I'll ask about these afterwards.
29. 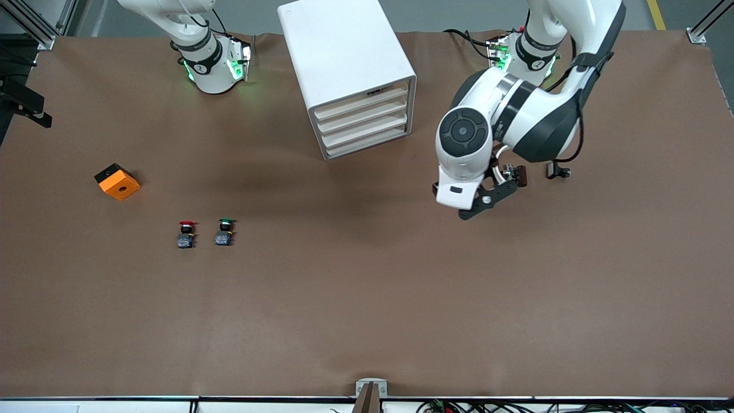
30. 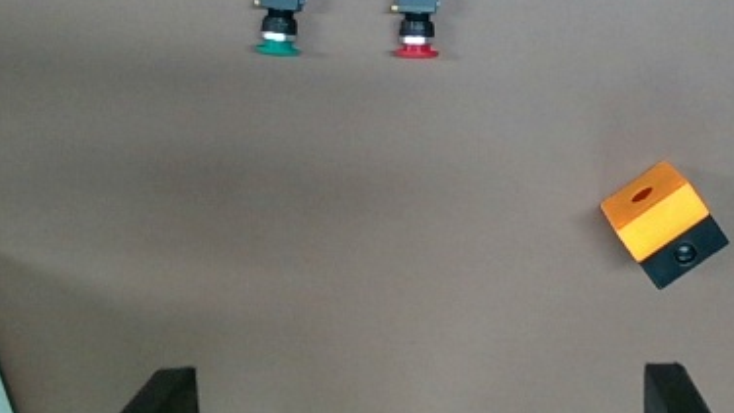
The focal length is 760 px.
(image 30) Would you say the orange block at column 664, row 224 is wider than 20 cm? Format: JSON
{"answer": false}
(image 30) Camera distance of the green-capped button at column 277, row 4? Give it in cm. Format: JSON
{"answer_cm": 62.2}
